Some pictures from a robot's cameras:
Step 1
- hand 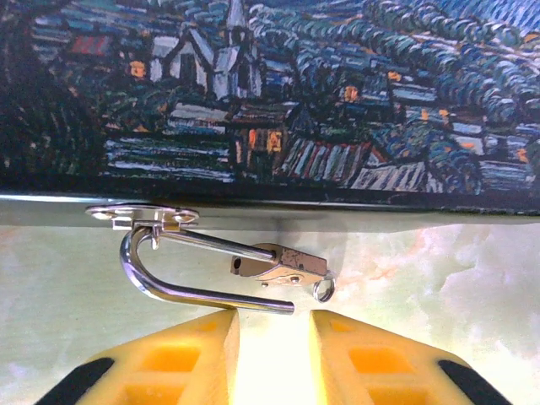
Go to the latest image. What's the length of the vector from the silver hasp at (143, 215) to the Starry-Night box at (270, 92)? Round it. Roughly 4 cm in a straight line.
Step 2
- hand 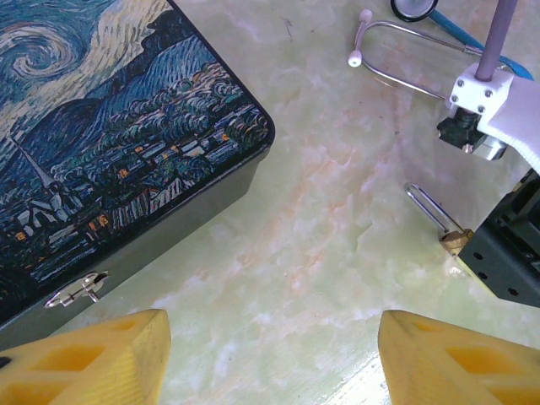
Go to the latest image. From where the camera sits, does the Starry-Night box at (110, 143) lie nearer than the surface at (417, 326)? Nope.
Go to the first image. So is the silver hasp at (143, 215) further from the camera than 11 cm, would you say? Nope.
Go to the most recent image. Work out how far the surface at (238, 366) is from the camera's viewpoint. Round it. It's roughly 22 cm from the lens.
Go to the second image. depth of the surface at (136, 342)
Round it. About 7 cm from the camera.
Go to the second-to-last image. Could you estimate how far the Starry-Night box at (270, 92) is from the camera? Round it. Around 7 cm.
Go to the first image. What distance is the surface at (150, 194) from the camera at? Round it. Depth: 6 cm.
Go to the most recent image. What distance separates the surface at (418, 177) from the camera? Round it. 28 cm from the camera.
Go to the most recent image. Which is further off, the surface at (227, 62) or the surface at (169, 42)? I think the surface at (227, 62).
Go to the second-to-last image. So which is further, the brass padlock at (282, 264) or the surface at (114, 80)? The brass padlock at (282, 264) is further away.
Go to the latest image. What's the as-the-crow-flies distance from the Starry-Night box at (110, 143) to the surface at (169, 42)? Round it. It's about 6 cm.
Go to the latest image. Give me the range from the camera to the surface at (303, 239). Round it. About 25 cm.
